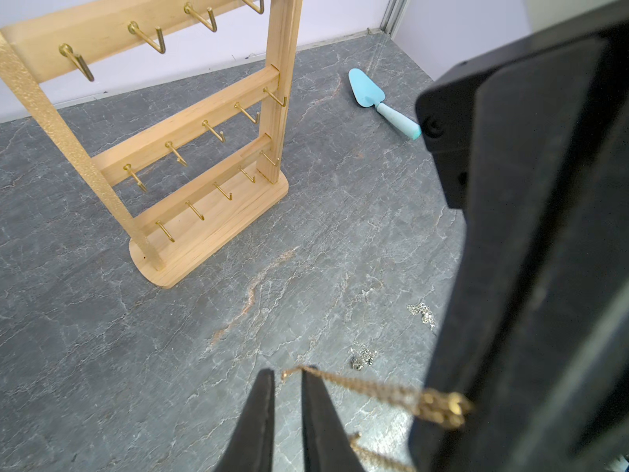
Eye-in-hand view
To line the gripper up with the jewelry display stand at 185,126, it needs to move 8.9 cm to the left.
Per the wrist feed, pointing the jaws at the jewelry display stand at 185,126 needs a move up.
The distance from the camera to the jewelry display stand at 185,126 comes out to 24.2 cm.
